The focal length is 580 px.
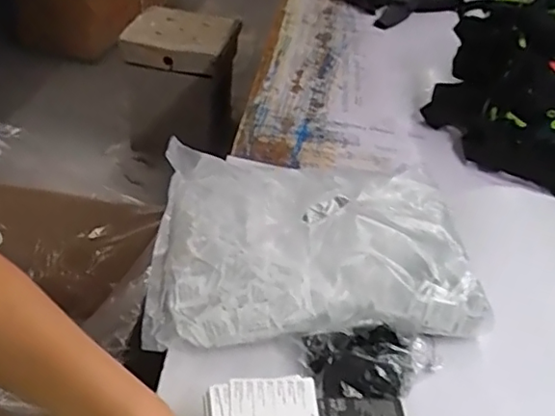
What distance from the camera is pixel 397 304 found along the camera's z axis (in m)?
0.760

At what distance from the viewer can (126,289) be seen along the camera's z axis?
1.048 metres

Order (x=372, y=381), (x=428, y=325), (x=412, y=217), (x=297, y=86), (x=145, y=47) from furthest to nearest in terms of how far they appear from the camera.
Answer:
(x=145, y=47), (x=297, y=86), (x=412, y=217), (x=428, y=325), (x=372, y=381)

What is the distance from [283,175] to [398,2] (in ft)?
4.283

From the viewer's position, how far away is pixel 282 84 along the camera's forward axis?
1373 mm

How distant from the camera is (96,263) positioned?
3.736ft

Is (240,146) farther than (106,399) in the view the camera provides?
Yes

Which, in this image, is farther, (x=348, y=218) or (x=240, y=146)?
(x=240, y=146)

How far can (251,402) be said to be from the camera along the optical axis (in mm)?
591

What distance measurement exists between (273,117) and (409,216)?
47.0 cm

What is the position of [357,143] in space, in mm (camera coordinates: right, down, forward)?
(168, -136, 1203)

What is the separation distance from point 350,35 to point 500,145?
78.5 centimetres

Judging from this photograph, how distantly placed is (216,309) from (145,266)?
368mm

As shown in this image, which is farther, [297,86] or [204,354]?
[297,86]

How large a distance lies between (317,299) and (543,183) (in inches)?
27.03

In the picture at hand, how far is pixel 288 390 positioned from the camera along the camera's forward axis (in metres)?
0.608

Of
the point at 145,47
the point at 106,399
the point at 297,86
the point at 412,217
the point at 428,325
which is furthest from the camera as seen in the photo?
the point at 145,47

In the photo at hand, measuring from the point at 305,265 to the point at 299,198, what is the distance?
6.20 inches

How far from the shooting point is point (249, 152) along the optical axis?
110.6 cm

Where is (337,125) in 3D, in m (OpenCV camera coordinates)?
(0.132, -0.180, 1.260)

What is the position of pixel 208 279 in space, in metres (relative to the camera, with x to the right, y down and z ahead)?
(-0.089, 0.093, 0.745)

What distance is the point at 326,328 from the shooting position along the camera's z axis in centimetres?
73.9

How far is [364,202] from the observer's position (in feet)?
2.958
